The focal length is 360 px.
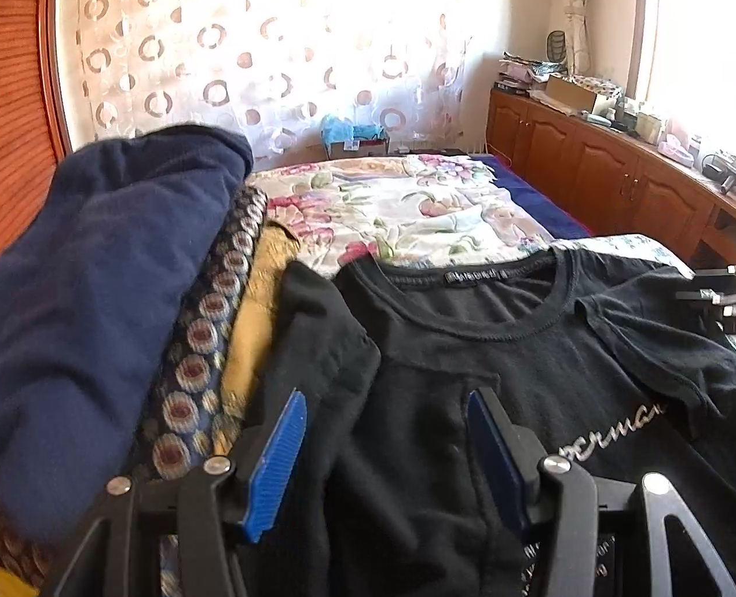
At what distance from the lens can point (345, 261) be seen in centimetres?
76.8

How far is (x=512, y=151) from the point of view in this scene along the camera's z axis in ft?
6.046

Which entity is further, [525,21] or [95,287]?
[525,21]

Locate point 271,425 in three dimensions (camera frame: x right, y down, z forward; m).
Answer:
(-0.028, 0.036, 0.094)

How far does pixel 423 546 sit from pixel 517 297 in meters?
0.209

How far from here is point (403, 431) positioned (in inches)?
7.16

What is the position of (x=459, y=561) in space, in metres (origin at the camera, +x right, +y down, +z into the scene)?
(0.040, 0.121, 0.126)

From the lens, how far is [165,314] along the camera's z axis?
149 millimetres

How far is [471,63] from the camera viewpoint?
1.685m

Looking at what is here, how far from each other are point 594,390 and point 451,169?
1.167m

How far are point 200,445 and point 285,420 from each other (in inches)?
2.17

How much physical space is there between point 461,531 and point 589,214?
167.0 centimetres

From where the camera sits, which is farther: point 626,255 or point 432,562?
point 626,255

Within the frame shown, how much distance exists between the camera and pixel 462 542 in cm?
13.4

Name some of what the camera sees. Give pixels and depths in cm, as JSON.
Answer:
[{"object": "black T-shirt", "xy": [536, 377], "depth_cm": 21.3}, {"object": "floral quilt", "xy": [409, 209], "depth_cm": 98.0}]

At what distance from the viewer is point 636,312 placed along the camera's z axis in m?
0.259

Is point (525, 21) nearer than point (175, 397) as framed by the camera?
No

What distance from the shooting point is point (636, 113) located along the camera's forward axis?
1195 mm
